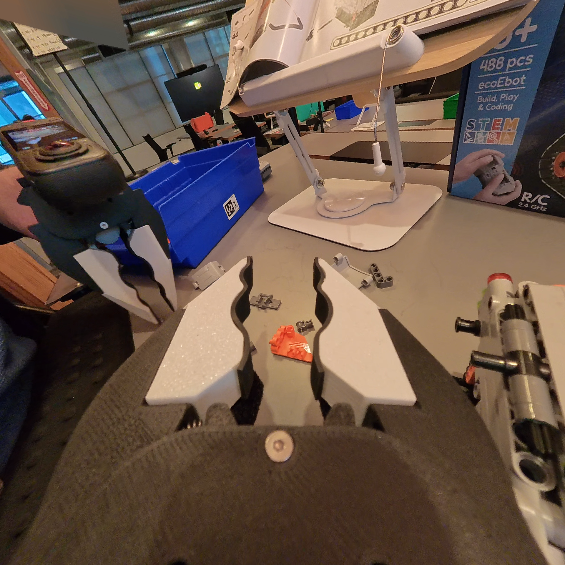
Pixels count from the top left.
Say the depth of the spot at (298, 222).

14.6 in

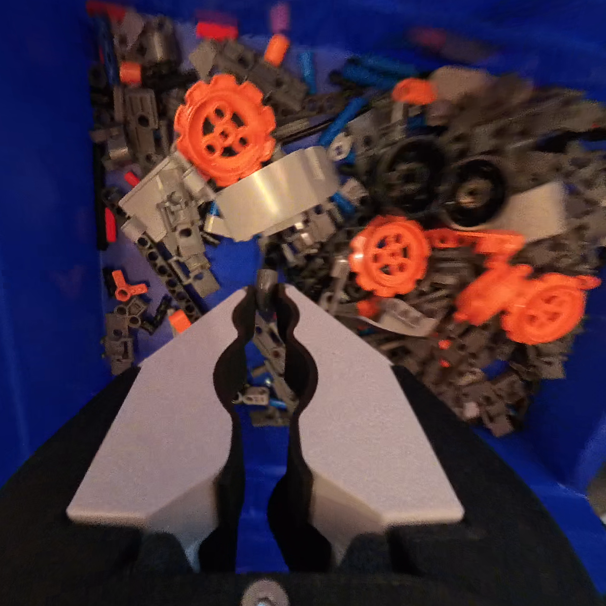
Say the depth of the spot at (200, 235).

7.3 in

